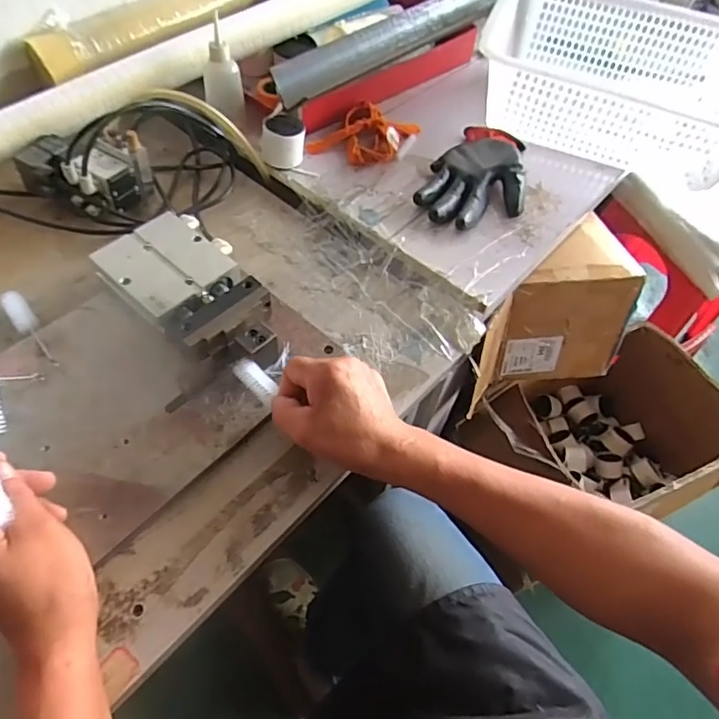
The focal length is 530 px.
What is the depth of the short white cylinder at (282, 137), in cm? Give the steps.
Endpoints: (282, 111), (282, 170)
True span ≈ 7.2 cm
Span in the image = 170 - 111 = 59 px
Depth = focal length · true span / span in the image = 530 · 7.2 / 59 = 64.7 cm
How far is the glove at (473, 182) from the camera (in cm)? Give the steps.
Endpoints: (412, 197), (524, 197)
True span ≈ 13.8 cm
Span in the image = 524 - 412 = 112 px
Depth = focal length · true span / span in the image = 530 · 13.8 / 112 = 65.3 cm
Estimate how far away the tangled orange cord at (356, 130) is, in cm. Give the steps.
Endpoints: (305, 150), (419, 129)
True span ≈ 15.1 cm
Span in the image = √((419 - 305)² + (150 - 129)²) = 116 px
Depth = focal length · true span / span in the image = 530 · 15.1 / 116 = 69.0 cm
